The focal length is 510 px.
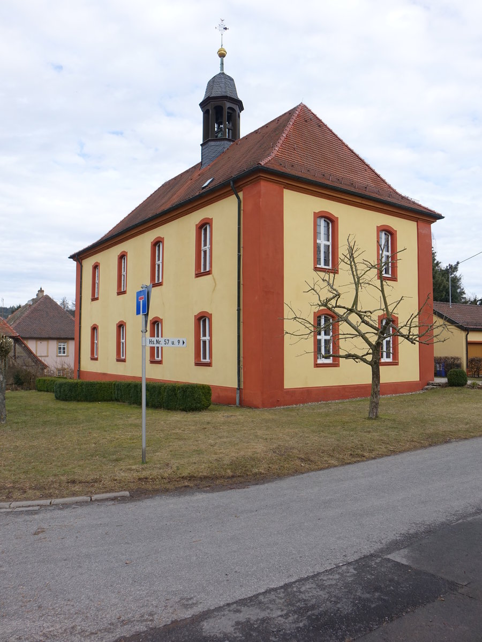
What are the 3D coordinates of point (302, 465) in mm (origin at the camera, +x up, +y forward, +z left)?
(-2281, 8055, -966)

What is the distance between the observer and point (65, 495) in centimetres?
640

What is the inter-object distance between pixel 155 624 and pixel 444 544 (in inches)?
107

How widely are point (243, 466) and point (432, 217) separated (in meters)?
16.7

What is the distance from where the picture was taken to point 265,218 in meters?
15.8

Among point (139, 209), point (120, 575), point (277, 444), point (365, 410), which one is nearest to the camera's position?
point (120, 575)

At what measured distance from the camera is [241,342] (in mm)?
16125

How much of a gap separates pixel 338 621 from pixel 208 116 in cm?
2409

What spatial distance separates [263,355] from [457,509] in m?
9.86

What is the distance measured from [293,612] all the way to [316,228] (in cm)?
1505

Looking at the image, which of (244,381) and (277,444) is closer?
(277,444)

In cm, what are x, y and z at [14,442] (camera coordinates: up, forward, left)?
(-234, 988, 437)

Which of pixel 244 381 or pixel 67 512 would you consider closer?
pixel 67 512

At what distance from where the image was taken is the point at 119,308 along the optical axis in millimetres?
25219

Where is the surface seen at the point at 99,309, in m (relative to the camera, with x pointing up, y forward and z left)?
(0.62, 27.48, 7.58)

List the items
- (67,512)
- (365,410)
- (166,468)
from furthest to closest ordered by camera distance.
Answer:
(365,410)
(166,468)
(67,512)

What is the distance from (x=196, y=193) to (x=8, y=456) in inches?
511

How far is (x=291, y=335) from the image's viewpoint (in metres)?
16.3

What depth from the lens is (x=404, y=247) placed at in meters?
20.1

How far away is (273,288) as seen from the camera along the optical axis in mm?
15844

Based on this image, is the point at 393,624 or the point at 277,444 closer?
the point at 393,624

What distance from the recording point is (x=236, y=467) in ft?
25.4

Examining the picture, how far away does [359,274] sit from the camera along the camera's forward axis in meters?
18.5
